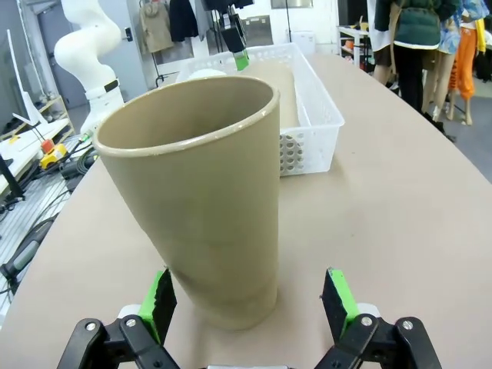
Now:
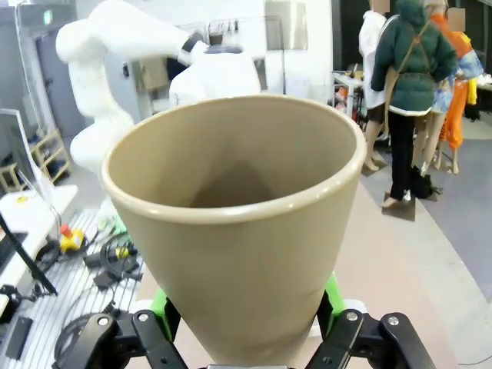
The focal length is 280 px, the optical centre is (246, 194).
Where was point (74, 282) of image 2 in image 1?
[48, 194]
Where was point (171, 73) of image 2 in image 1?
[173, 35]
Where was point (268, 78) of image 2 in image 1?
[274, 34]
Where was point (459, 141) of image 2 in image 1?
[471, 90]
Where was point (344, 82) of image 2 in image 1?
[349, 34]
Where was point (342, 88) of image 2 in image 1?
[348, 40]
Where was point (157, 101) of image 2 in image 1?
[161, 64]
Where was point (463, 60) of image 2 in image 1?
[468, 1]
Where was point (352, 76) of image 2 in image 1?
[358, 28]
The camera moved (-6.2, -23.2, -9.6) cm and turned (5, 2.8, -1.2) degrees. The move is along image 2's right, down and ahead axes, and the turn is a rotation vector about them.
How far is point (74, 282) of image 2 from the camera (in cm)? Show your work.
In image 1: (48, 194)
Lens distortion: too large to triangulate
Depth ≈ 73.3 cm
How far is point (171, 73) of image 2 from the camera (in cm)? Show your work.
In image 1: (173, 35)
Lens distortion: too large to triangulate
Depth ≈ 350.0 cm
